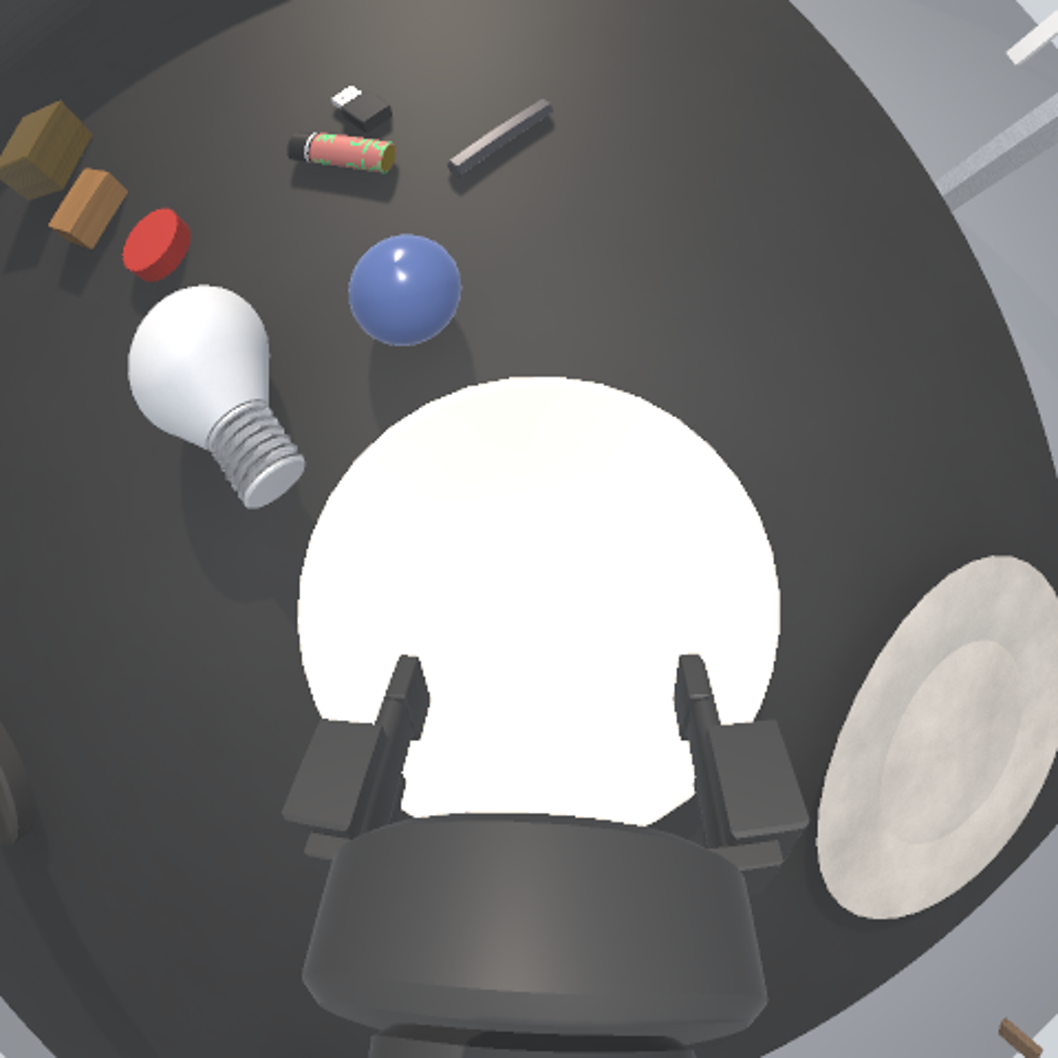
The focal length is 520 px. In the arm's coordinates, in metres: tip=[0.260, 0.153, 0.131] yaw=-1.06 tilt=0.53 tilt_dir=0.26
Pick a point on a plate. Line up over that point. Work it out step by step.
Plate: pixel (541, 596)
Going straight down, the gripper lands at: (539, 646)
Gap right in the picture ≈ 0.001 m
Gap up in the picture ≈ 0.019 m
Picture right, in the arm's axes = (cos(yaw), sin(yaw)) = (cos(-1.06), sin(-1.06)) = (0.489, -0.872)
Picture up, in the arm's axes = (-sin(yaw), cos(yaw)) = (0.872, 0.489)
Move = gap right × picture right + gap up × picture up = 0.001 × (0.489, -0.872) + 0.019 × (0.872, 0.489) = (0.017, 0.008) m
Goal = tip + move = (0.260, 0.153) + (0.017, 0.008) = (0.277, 0.161) m
Length of the move = √(0.017² + 0.008²) = 0.019 m
Already lined up (within 0.02 m)? 0.019 < 0.02, so yes
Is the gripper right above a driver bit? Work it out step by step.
Driver bit: pixel (499, 137)
Going straight down, the gripper lands at: (539, 646)
Gap right in the picture ≈ -0.018 m
Gap up in the picture ≈ 0.209 m
Picture right, in the arm's axes = (cos(yaw), sin(yaw)) = (cos(-1.06), sin(-1.06)) = (0.489, -0.872)
Picture up, in the arm's axes = (-sin(yaw), cos(yaw)) = (0.872, 0.489)
Move = gap right × picture right + gap up × picture up = -0.018 × (0.489, -0.872) + 0.209 × (0.872, 0.489) = (0.173, 0.118) m
Goal = tip + move = (0.260, 0.153) + (0.173, 0.118) = (0.433, 0.271) m
Length of the move = √(0.173² + 0.118²) = 0.209 m
Lined up (within 0.02 m)? 0.209 ≥ 0.02, so no
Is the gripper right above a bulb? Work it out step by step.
Bulb: pixel (214, 389)
Going straight down, the gripper lands at: (539, 646)
Gap right in the picture ≈ -0.103 m
Gap up in the picture ≈ 0.088 m
Picture right, in the arm's axes = (cos(yaw), sin(yaw)) = (cos(-1.06), sin(-1.06)) = (0.489, -0.872)
Picture up, in the arm's axes = (-sin(yaw), cos(yaw)) = (0.872, 0.489)
Move = gap right × picture right + gap up × picture up = -0.103 × (0.489, -0.872) + 0.088 × (0.872, 0.489) = (0.026, 0.133) m
Goal = tip + move = (0.260, 0.153) + (0.026, 0.133) = (0.286, 0.286) m
Length of the move = √(0.026² + 0.133²) = 0.136 m
Lined up (within 0.02 m)? 0.136 ≥ 0.02, so no
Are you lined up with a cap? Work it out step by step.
Cap: pixel (157, 245)
Going straight down, the gripper lands at: (539, 646)
Gap right in the picture ≈ -0.171 m
Gap up in the picture ≈ 0.169 m
Picture right, in the arm's axes = (cos(yaw), sin(yaw)) = (cos(-1.06), sin(-1.06)) = (0.489, -0.872)
Picture up, in the arm's axes = (-sin(yaw), cos(yaw)) = (0.872, 0.489)
Move = gap right × picture right + gap up × picture up = -0.171 × (0.489, -0.872) + 0.169 × (0.872, 0.489) = (0.064, 0.232) m
Goal = tip + move = (0.260, 0.153) + (0.064, 0.232) = (0.324, 0.385) m
Length of the move = √(0.064² + 0.232²) = 0.241 m
Lined up (within 0.02 m)? 0.241 ≥ 0.02, so no
